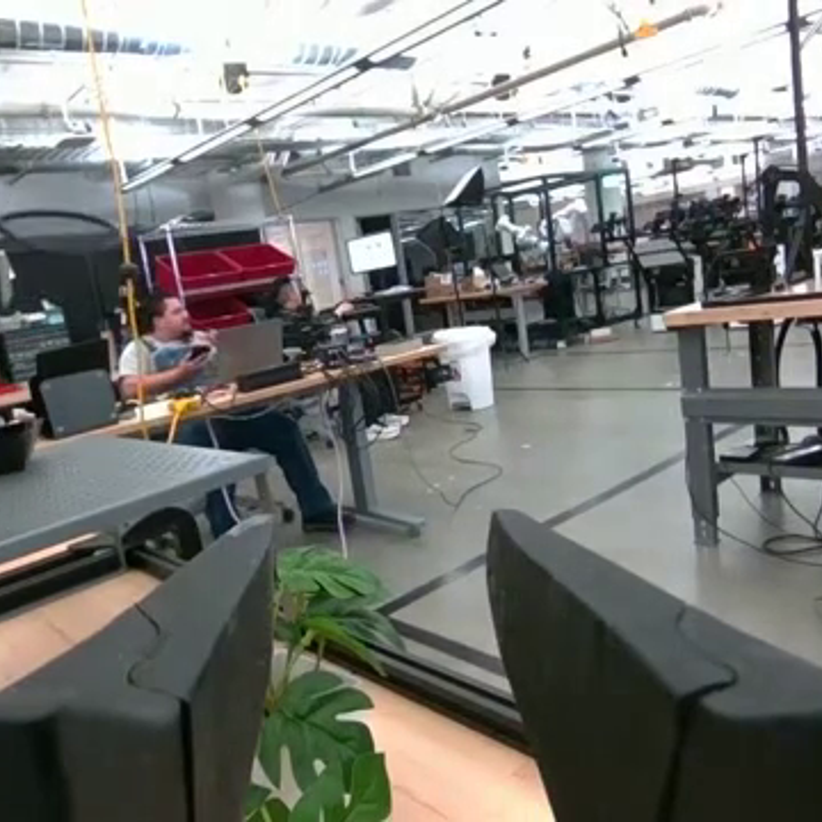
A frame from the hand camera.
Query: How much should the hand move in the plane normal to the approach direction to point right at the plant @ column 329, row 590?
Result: 0.1 cm to the right, 14.8 cm down.
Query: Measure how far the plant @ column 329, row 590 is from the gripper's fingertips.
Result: About 25.7 cm.
